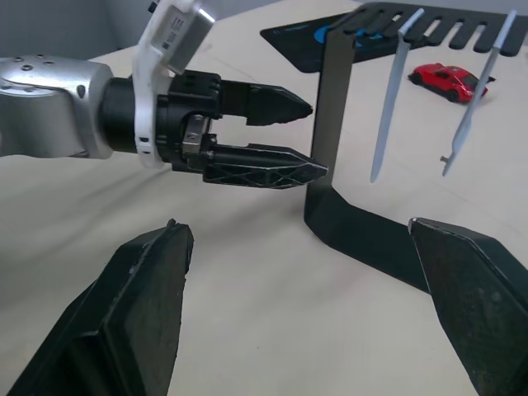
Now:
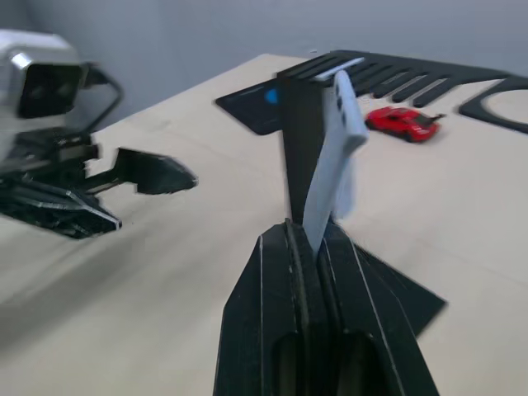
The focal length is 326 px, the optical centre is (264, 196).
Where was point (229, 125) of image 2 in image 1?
[274, 58]
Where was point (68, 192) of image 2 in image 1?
moved
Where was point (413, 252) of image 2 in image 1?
[442, 198]
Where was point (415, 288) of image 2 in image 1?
hidden
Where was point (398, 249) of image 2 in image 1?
[428, 194]
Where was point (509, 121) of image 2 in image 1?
out of view
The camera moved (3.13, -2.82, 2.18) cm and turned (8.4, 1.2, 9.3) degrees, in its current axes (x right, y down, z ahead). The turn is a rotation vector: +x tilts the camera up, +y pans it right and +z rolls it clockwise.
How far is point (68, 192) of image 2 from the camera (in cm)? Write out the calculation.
Match in image 1: it moved, so can't triangulate
Depth by eye ≈ 19.0 cm
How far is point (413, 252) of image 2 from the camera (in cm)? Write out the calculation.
Match in image 1: (442, 198)
Lens distortion: small
Corrected for the turn = (442, 198) rotated by (-8.4, -1.2, -9.3) degrees = (436, 217)
Parallax in y = 217 − 252 = -35 px
Pixels from centre = 217 − 196 = 21 px
Depth = (focal length × move down − pixels from centre × move ahead) / parallax = (326 × (-2.82) − 21 × 2.18) / (-35) = (-919.32 − 45.78) / (-35) = -965.1 / (-35) = 27.6 cm
